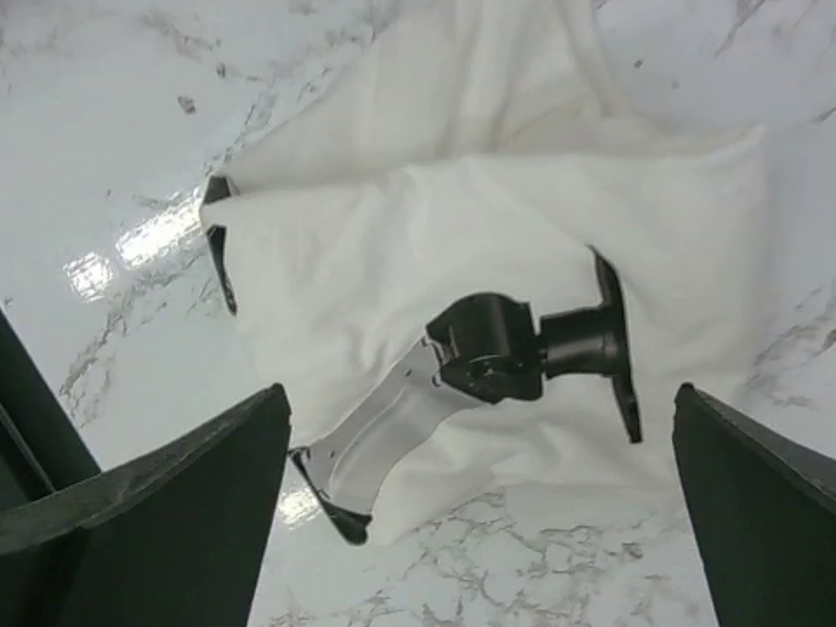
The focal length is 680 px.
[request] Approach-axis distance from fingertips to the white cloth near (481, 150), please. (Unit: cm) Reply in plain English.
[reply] In the pointing direction, the distance still to close between the jaws and the white cloth near (481, 150) is 21.2 cm.
